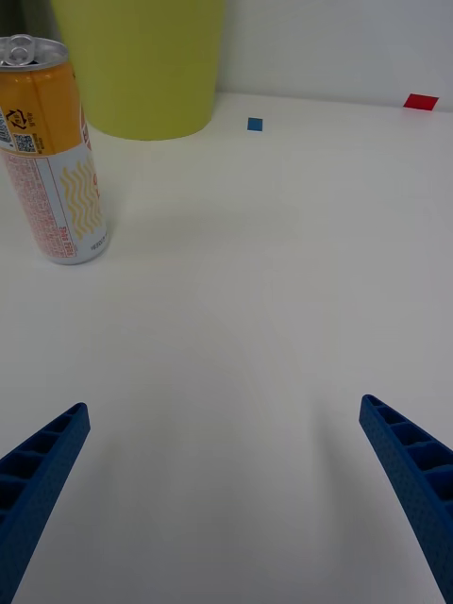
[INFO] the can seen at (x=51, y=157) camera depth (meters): 0.21
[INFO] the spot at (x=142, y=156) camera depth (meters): 0.39
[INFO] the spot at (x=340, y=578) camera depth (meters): 0.16
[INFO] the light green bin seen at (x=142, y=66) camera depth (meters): 0.36
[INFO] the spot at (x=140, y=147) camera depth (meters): 0.41
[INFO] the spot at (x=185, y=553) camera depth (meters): 0.16
